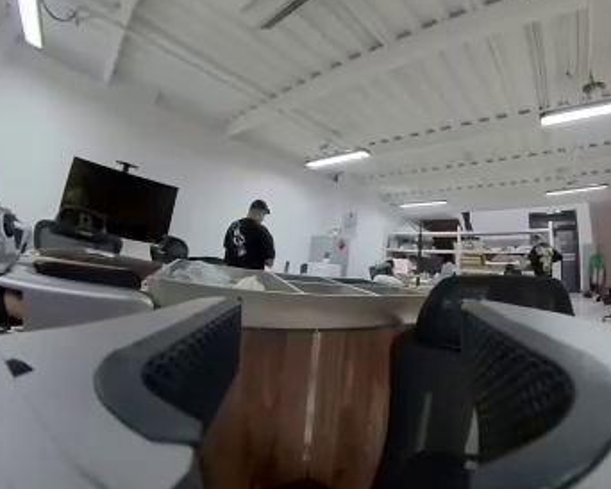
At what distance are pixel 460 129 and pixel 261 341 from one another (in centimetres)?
348.7

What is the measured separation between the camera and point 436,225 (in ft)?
17.44

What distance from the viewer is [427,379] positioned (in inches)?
23.98

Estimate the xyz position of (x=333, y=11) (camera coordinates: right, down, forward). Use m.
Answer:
(0.151, -1.700, 1.497)

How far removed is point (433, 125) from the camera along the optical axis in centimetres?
299.1

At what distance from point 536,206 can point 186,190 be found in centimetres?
603.5

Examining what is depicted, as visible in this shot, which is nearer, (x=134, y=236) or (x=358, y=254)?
(x=134, y=236)

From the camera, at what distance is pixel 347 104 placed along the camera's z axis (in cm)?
284.3

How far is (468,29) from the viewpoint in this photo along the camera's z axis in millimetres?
1220

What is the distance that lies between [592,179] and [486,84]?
3.62 meters

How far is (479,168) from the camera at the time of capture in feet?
12.52

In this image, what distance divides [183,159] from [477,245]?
214.53 inches

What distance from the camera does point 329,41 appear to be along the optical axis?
72.62 inches

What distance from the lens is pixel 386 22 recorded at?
1.51 m

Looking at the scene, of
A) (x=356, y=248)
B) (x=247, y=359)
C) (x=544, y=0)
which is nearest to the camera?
(x=247, y=359)

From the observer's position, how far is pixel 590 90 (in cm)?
115.5

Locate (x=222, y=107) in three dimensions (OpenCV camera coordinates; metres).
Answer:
(-1.218, -1.820, 3.392)

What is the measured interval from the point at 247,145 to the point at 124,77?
82.44 inches

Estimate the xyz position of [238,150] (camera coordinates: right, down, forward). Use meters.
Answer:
(-1.111, -1.450, 4.142)

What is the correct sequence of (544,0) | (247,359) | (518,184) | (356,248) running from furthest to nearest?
(356,248)
(518,184)
(544,0)
(247,359)

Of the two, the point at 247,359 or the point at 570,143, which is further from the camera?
the point at 570,143

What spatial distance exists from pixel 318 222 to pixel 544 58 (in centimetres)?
449.8

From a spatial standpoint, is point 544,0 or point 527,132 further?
point 527,132
